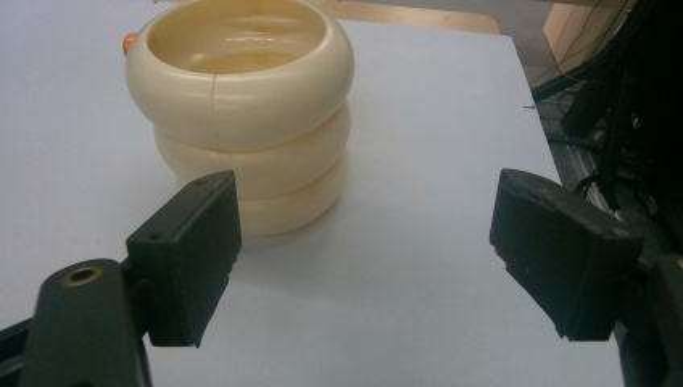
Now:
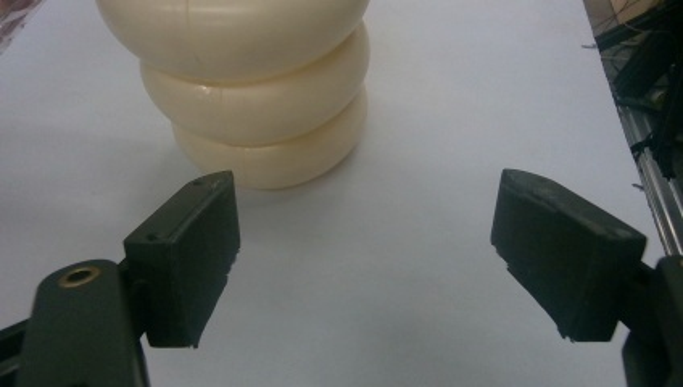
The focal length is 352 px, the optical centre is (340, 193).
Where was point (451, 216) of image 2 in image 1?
[424, 255]
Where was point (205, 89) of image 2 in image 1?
[217, 155]
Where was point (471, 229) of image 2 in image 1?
[440, 266]
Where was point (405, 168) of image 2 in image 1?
[382, 213]
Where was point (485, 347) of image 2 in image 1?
[457, 368]
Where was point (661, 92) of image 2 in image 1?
[601, 133]
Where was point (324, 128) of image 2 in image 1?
[314, 182]
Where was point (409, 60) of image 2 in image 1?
[382, 117]
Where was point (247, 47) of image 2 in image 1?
[258, 125]
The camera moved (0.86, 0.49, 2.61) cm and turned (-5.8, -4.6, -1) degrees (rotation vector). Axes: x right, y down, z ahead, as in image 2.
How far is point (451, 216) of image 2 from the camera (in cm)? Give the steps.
Same point in image 1: (424, 255)
Lens distortion: small
With the camera's turn undone = (424, 255) rotated by (5.8, 4.6, 1) degrees = (452, 221)
Shift in y = 221 - 216 = 5 px, too small to triangulate
Depth by eye ≈ 17.1 cm
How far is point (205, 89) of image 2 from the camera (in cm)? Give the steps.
Same point in image 1: (217, 155)
Lens distortion: small
With the camera's turn undone = (217, 155) rotated by (5.8, 4.6, 1) degrees = (247, 118)
Shift in x = 247 - 205 = 42 px
Pixels from centre = 247 - 340 = -93 px
Depth = (focal length * move right - pixels from centre * move ahead) / shift = (352 * 0.86 - (-93) * 2.61) / 42 = (302.72 - (-242.73)) / 42 = 545.45 / 42 = 13.0 cm
